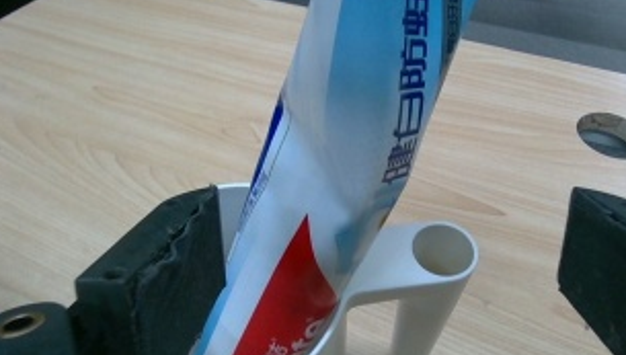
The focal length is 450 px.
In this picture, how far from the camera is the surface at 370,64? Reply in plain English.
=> That's 0.086 m.
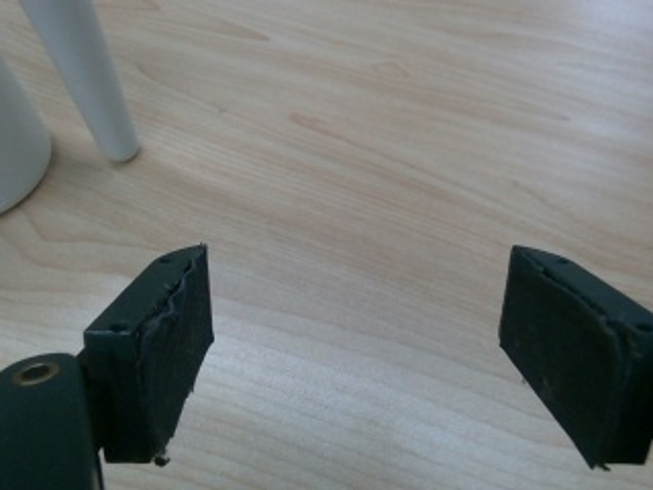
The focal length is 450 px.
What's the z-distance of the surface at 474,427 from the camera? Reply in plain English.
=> Maybe 0.163 m.
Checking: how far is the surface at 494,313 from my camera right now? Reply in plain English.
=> 0.185 m or so.
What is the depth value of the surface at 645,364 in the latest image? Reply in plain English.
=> About 0.067 m.
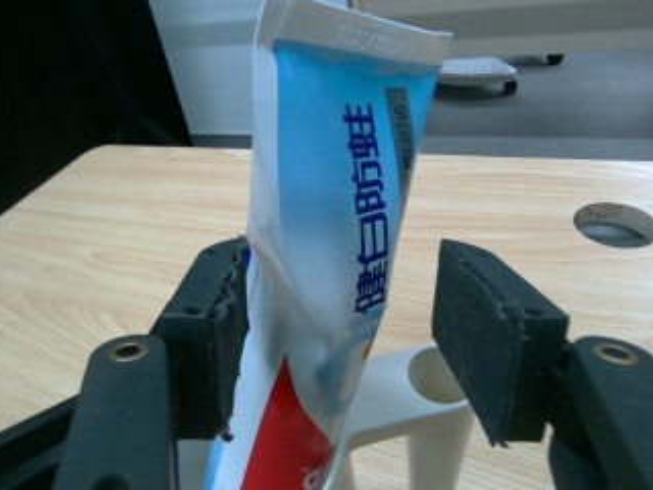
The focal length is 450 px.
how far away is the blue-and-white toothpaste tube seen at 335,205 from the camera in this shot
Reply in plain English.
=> Approximately 0.075 m.
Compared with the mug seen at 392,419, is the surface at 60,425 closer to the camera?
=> yep
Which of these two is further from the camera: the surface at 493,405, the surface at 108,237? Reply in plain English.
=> The surface at 108,237 is deeper.
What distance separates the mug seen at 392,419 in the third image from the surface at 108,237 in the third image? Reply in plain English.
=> Approximately 0.338 m.
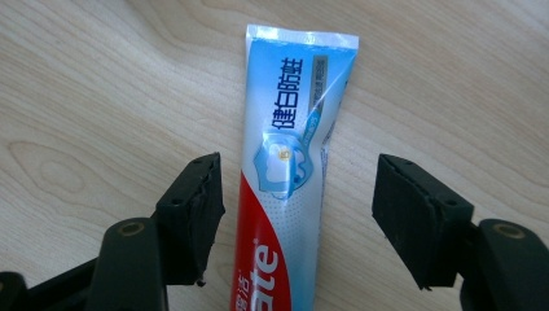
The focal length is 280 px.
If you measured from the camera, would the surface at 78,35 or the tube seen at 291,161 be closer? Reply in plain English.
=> The tube seen at 291,161 is nearer.
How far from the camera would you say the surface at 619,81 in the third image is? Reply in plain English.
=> About 1.796 m.
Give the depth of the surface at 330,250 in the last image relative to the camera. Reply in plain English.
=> I'd say 0.150 m.
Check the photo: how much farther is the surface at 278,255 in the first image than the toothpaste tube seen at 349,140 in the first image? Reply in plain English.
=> 0.027 m farther.
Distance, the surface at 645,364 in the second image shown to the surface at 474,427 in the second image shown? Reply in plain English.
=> It's about 0.107 m.
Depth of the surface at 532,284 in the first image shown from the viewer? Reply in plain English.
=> The camera is 0.231 m from the surface at 532,284 in the first image shown.
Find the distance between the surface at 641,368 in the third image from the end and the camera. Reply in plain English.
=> Its depth is about 0.067 m.
